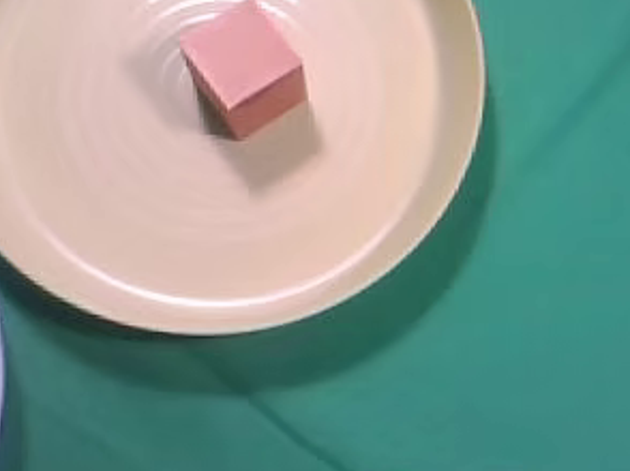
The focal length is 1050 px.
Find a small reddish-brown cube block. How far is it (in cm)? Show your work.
Pixel: (245, 69)
Endpoints: (212, 15), (270, 122)
Size in the image = sqrt((270 - 212)**2 + (122 - 15)**2) = 122 px
Physical size ~ 4.1 cm
Depth = focal length * physical size / size in the image = 1050 * 4.1 / 122 = 35.3 cm
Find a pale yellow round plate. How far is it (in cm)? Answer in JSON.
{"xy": [388, 163], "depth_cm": 37.8}
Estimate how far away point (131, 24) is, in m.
0.38
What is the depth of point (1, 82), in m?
0.37
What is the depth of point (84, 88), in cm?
37.6
